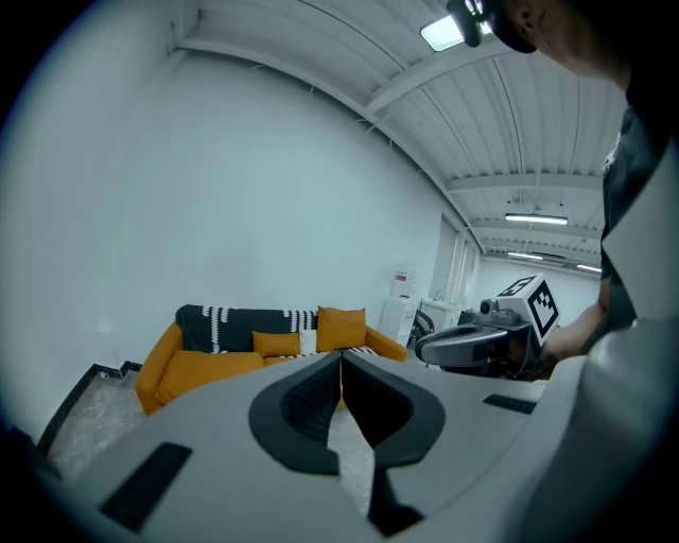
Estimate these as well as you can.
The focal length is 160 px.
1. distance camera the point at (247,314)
42.0 in
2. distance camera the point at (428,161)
74.8 in
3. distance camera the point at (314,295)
55.6 in
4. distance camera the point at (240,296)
42.3 in
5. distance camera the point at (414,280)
69.3 in
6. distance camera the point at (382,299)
75.8 in
